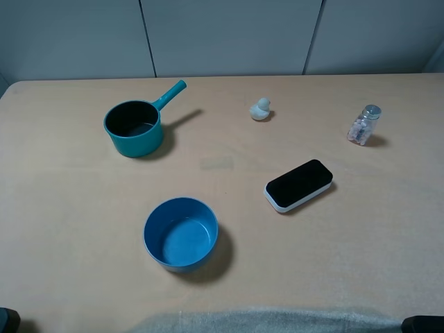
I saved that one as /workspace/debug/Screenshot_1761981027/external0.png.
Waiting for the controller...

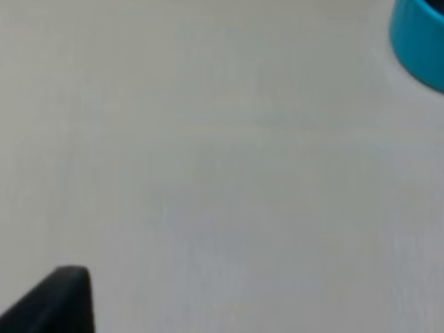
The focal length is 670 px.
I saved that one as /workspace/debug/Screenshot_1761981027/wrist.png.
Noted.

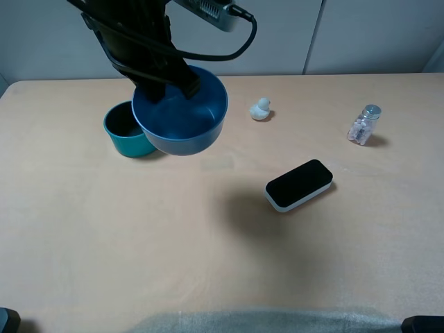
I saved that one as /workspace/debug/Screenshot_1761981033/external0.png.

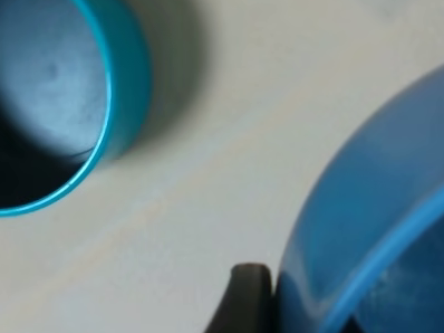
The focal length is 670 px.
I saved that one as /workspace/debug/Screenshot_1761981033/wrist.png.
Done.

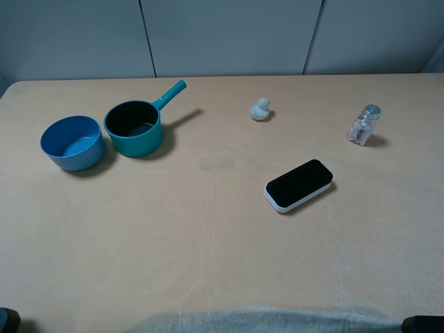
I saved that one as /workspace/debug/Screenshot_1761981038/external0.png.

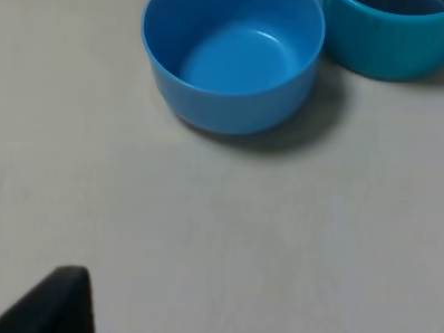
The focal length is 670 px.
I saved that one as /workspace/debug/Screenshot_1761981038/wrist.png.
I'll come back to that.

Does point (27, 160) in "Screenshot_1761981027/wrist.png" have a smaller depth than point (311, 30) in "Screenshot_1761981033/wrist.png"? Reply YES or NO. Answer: NO
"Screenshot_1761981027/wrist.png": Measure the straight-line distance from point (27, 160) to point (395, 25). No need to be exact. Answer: 253 millimetres
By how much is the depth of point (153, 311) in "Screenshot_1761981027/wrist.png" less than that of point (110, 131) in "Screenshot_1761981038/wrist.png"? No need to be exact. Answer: 62 millimetres
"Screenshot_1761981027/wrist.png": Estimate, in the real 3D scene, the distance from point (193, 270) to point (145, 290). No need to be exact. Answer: 28 millimetres
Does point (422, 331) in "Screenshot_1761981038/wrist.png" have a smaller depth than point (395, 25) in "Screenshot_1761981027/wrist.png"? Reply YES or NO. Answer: YES
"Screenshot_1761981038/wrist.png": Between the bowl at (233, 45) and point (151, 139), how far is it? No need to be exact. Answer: 93 millimetres
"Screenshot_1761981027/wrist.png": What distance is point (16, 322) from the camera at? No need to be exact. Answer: 101 millimetres
